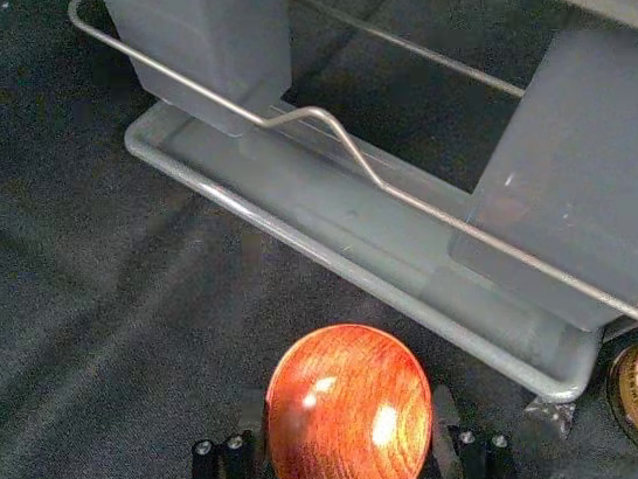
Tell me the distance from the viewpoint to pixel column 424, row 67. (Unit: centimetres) 27.9cm
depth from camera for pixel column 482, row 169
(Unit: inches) 9.7in
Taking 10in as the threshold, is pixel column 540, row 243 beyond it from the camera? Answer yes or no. no
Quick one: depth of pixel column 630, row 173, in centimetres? 10.2cm
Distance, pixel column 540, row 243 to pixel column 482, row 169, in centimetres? 11.8cm
